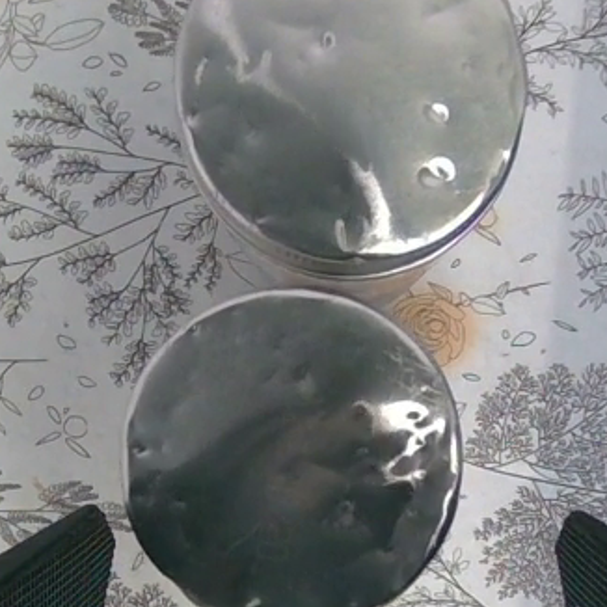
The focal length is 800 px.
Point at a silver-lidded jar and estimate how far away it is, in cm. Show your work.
Pixel: (347, 66)
Edge pixels: (183, 134), (518, 134)
Size in pixels = 518 - 183 = 335 px
Actual size: about 5.3 cm
Depth = focal length * actual size / size in pixels = 800 * 5.3 / 335 = 12.7 cm
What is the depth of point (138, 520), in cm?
12.7
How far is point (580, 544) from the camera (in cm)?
13.6
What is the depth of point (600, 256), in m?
0.276
